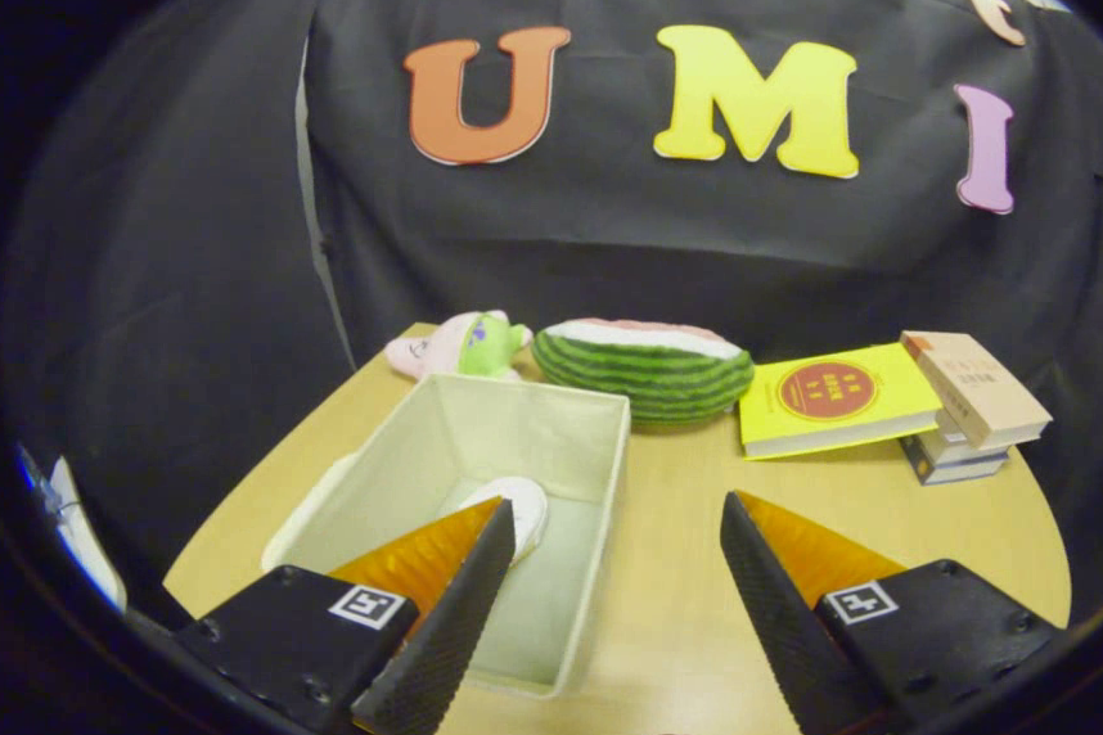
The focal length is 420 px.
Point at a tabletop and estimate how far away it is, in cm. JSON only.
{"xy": [678, 590], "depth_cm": 31.5}
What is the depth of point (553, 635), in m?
0.249
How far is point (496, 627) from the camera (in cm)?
25.0
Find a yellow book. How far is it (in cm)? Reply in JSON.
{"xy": [834, 397], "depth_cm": 48.8}
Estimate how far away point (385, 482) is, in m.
0.279
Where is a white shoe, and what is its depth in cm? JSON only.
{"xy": [523, 503], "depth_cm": 35.9}
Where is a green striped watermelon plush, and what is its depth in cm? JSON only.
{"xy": [645, 371], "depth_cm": 48.0}
